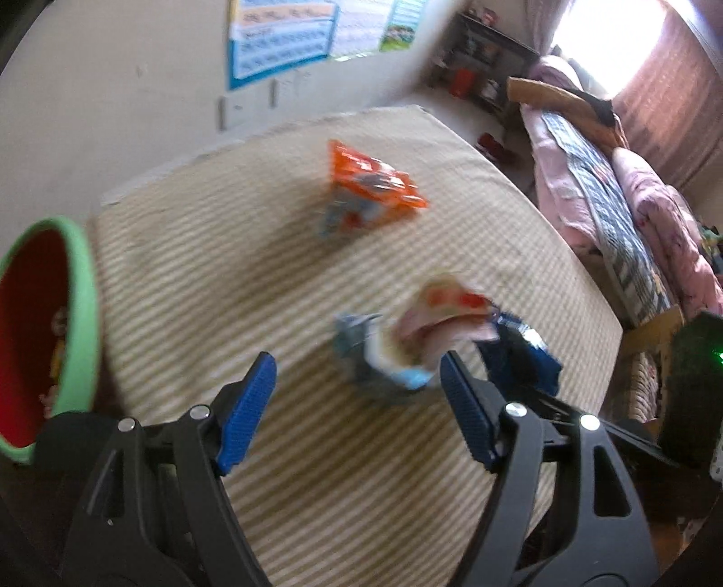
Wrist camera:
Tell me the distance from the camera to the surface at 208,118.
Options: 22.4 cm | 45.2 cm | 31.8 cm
45.2 cm
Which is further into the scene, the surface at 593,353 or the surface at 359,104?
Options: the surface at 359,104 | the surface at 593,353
the surface at 359,104
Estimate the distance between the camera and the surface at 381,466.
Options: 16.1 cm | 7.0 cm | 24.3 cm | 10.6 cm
16.1 cm
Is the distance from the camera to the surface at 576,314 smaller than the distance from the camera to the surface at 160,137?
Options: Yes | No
Yes
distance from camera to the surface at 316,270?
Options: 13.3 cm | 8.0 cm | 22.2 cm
22.2 cm
